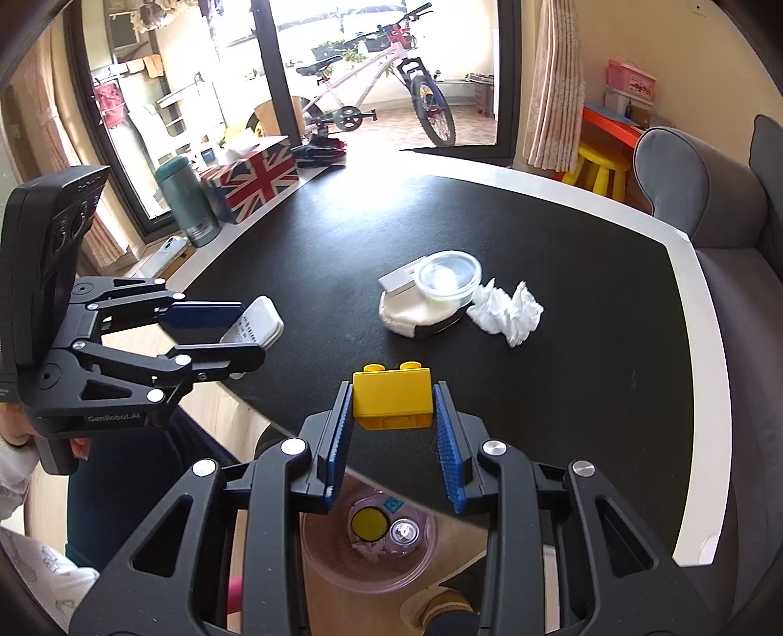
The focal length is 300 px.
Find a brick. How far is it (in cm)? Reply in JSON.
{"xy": [393, 399], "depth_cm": 11.5}
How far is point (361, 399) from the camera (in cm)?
11.6
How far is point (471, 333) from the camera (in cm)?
26.8
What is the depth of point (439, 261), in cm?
27.7
